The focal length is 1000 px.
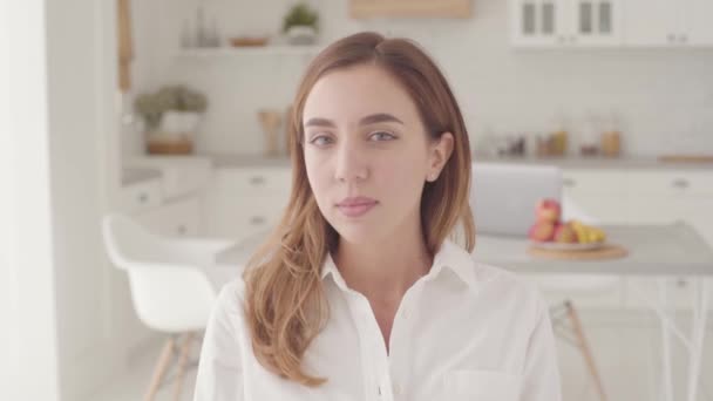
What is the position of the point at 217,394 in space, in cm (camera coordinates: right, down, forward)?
(-21, 29, 148)

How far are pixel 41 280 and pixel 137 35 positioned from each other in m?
2.51

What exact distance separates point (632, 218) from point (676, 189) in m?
0.28

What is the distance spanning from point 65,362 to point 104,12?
4.76 ft

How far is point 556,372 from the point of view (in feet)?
5.13

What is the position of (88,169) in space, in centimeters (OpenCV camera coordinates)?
(-109, -13, 409)

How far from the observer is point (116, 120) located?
4.30 metres

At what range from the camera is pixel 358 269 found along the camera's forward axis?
1.56m

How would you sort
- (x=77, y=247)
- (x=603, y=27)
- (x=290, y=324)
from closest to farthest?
(x=290, y=324), (x=77, y=247), (x=603, y=27)

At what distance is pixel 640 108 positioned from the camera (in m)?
6.12

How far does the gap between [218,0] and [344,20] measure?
81cm

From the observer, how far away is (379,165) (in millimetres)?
1408

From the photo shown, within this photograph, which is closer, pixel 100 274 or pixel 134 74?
pixel 100 274

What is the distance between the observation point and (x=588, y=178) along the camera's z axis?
18.0ft

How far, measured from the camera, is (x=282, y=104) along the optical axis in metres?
6.42

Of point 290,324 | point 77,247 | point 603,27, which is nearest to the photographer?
point 290,324

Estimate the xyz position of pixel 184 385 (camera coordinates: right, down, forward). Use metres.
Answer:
(-0.73, 0.78, 4.25)

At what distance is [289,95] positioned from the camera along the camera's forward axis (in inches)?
252

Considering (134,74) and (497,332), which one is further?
(134,74)

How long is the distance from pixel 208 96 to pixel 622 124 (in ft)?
8.56

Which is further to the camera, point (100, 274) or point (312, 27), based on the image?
point (312, 27)

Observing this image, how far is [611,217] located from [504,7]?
1.52 m

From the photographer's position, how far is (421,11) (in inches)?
229
